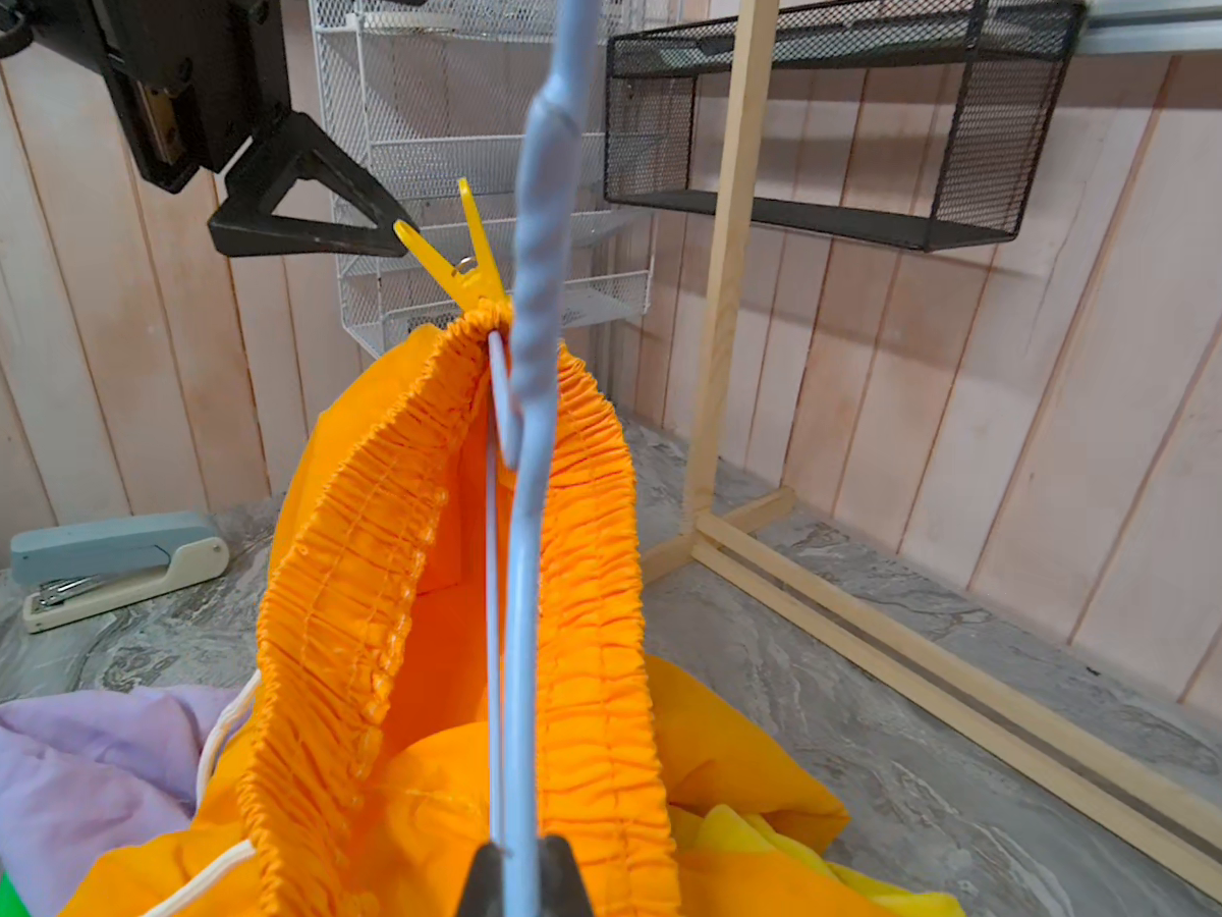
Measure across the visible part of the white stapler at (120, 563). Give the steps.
True span: about 6.5 cm
Endpoints: (109, 520), (130, 603)
Span in pixels = sqrt((130 - 109)^2 + (603 - 520)^2) = 86 px
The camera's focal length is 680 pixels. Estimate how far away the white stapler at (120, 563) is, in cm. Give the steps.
Depth = focal length * true span / span in pixels = 680 * 6.5 / 86 = 51.4 cm
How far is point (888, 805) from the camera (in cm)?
39.0
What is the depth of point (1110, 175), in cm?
45.6
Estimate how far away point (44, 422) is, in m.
0.634
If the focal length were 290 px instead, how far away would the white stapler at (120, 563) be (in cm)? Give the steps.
Depth = focal length * true span / span in pixels = 290 * 6.5 / 86 = 21.9 cm
